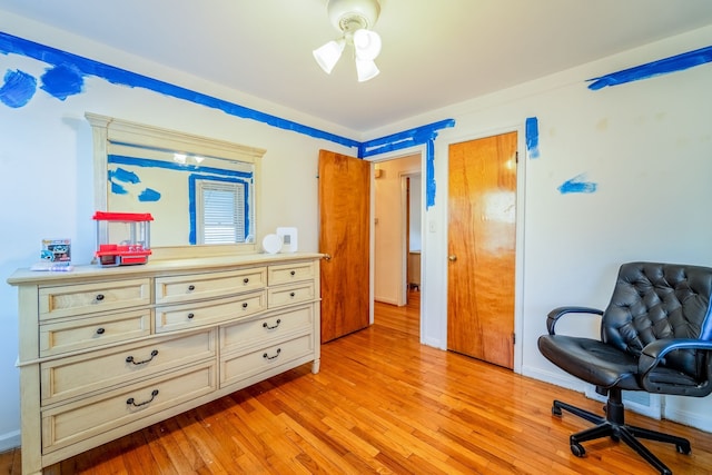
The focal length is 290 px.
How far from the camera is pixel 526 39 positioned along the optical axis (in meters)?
1.80

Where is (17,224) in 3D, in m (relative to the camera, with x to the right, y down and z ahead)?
(-1.90, -0.07, 1.62)

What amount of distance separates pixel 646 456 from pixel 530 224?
1513 millimetres

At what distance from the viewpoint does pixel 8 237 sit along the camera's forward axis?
160 centimetres

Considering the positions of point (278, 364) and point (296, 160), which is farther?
point (296, 160)

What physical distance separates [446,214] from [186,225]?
227cm

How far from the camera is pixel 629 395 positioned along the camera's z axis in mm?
1936

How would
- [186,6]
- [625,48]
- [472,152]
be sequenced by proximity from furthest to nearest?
[472,152]
[625,48]
[186,6]

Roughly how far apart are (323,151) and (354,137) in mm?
695

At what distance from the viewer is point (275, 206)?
9.09ft

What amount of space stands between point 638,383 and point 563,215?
3.97 feet

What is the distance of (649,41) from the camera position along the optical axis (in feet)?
6.04

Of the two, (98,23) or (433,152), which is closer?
(98,23)

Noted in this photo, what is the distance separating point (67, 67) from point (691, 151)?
383cm

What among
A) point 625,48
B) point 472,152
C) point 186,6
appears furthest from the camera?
point 472,152

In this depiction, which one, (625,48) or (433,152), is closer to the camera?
(625,48)

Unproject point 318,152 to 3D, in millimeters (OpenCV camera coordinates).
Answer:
(-399, -906, 3107)

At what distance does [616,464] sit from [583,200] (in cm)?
160

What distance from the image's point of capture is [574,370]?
61.4 inches

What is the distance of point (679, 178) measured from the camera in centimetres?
180

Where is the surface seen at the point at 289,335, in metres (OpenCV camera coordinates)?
(-0.52, 0.76, 2.26)

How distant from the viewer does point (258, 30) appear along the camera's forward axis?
5.63 feet

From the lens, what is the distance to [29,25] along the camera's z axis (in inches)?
64.9
